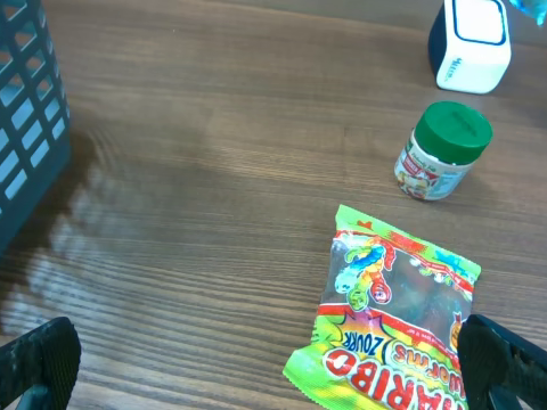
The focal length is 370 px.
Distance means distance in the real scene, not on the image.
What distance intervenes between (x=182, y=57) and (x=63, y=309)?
0.365m

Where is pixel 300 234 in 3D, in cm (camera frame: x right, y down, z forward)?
(2.6, 2.8, 35.6)

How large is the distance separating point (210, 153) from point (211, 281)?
15.3cm

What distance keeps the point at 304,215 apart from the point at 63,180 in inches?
9.60

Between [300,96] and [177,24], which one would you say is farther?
[177,24]

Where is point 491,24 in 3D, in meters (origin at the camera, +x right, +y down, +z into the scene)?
(0.298, -0.246, 0.501)

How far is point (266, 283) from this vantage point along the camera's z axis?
32.2 cm

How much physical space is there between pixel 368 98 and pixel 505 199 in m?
0.208

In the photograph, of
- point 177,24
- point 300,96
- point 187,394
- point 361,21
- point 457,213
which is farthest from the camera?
point 361,21

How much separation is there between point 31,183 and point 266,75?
31.6cm

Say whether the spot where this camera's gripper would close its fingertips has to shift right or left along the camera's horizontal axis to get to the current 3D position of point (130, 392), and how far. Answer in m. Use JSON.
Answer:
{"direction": "left", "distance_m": 0.100}

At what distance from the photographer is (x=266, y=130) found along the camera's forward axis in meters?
0.439

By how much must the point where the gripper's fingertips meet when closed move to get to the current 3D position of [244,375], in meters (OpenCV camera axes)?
(-0.020, 0.094, 0.180)

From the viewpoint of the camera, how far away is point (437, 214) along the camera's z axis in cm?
38.9

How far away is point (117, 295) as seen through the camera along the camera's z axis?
30.2cm

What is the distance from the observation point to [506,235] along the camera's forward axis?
38.1 centimetres

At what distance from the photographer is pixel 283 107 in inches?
18.42

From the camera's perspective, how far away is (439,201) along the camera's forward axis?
400 mm

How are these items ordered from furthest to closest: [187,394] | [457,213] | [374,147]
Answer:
[374,147] → [457,213] → [187,394]

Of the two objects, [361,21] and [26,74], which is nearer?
[26,74]

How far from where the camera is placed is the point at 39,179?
0.329 metres

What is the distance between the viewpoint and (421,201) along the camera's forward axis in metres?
0.398

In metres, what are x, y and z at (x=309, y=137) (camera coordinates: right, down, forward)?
(0.043, -0.080, 0.439)

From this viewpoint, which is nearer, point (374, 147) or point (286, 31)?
point (374, 147)

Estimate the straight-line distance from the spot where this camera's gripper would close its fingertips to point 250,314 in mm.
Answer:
217

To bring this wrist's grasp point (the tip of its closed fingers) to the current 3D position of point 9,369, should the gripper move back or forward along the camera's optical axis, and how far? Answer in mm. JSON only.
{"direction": "back", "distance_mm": 27}

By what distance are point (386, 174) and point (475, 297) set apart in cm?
15.4
